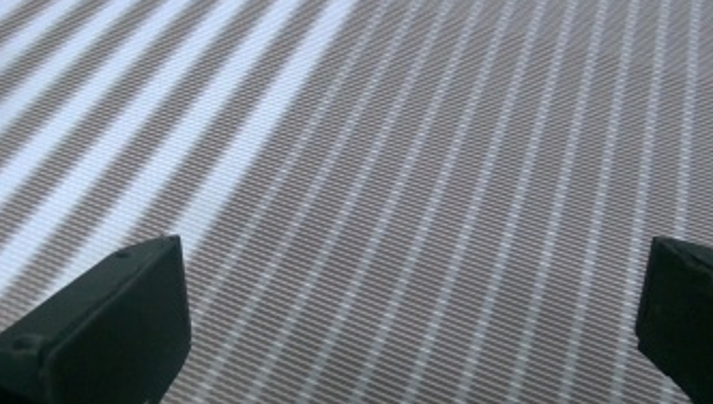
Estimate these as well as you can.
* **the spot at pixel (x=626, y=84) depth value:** 18.2cm
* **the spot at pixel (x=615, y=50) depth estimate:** 19.2cm
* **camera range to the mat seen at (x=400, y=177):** 16.1cm
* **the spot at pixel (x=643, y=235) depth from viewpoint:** 14.7cm
